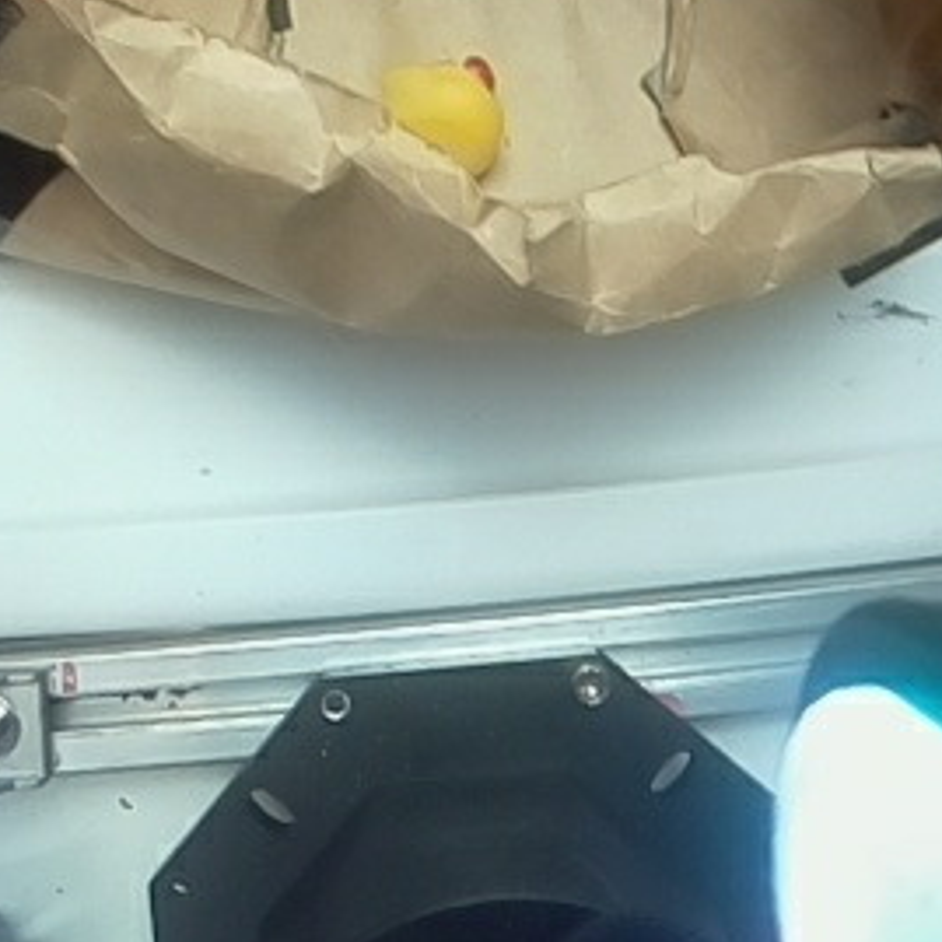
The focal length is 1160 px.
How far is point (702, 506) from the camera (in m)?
0.286
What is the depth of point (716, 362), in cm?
28.9
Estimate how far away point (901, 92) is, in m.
0.285
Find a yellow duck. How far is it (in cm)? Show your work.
Location: (439, 99)
Edge pixels: (403, 68), (502, 134)
Span in pixels = √((502 - 403)² + (134 - 68)²) = 119 px
Actual span ≈ 2.8 cm
Distance from the camera = focal length · actual span / span in pixels = 1160 · 2.8 / 119 = 27.3 cm
